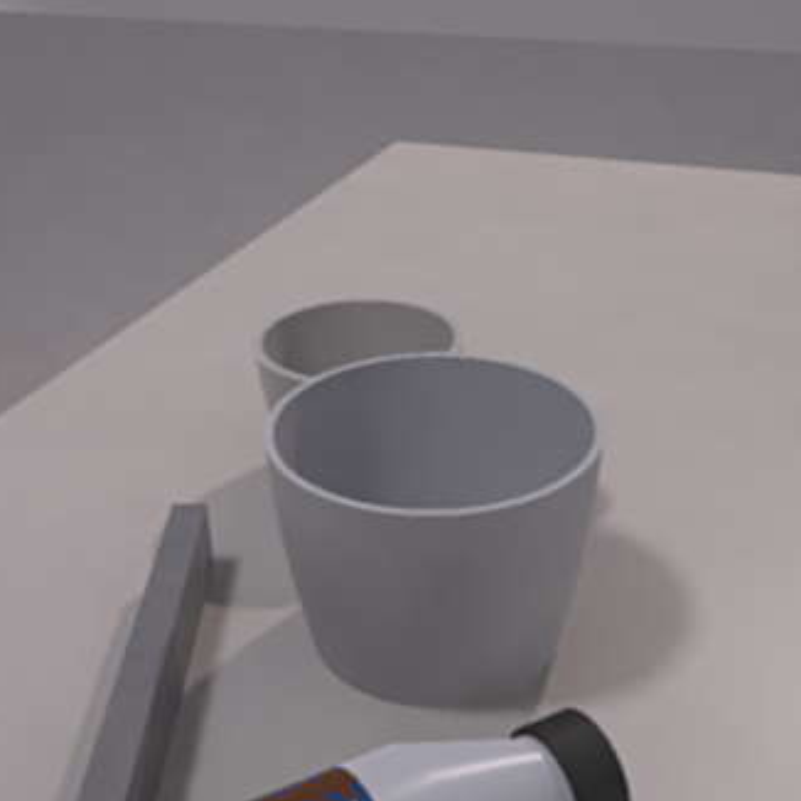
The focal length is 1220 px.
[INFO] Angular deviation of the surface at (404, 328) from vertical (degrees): 7 degrees
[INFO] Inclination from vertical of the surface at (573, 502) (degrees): 3 degrees
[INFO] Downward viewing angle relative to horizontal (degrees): 27 degrees
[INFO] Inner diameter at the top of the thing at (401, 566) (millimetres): 88mm
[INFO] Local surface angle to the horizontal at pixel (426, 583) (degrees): 84 degrees
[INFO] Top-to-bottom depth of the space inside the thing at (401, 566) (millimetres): 61mm
